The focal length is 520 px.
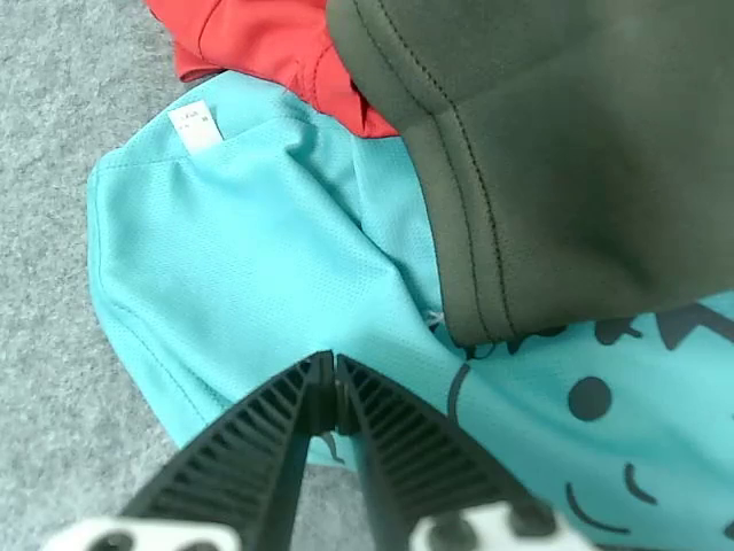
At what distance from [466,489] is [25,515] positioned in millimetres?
151

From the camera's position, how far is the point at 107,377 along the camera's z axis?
0.17 metres

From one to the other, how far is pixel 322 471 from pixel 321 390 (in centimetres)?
4.7

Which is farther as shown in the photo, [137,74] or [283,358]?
[137,74]

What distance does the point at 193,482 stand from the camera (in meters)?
0.09

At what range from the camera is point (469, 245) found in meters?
0.14

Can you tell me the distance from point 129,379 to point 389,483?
0.386 feet

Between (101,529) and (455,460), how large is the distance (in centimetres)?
5.6

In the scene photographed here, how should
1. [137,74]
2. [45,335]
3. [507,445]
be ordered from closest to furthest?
[507,445], [45,335], [137,74]

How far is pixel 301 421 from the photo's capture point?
4.29 inches

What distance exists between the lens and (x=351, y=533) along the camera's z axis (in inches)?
5.80

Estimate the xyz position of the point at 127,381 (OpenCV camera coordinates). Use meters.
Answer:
(-0.078, 0.035, 0.172)

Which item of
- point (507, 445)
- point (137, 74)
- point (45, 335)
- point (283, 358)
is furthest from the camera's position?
point (137, 74)

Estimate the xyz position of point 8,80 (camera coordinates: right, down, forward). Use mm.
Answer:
(-154, -84, 223)

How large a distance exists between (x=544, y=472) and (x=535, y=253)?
0.175 feet

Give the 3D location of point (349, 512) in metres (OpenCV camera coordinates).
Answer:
(-0.005, 0.068, 0.149)

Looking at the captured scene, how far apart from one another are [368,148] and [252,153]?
4.0 cm

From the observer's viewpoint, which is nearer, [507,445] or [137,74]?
[507,445]

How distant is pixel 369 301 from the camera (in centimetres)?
15.4

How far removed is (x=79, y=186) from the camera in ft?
0.66

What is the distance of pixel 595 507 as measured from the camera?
0.394 ft

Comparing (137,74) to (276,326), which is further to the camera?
(137,74)

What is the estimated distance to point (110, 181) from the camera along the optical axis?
0.18m
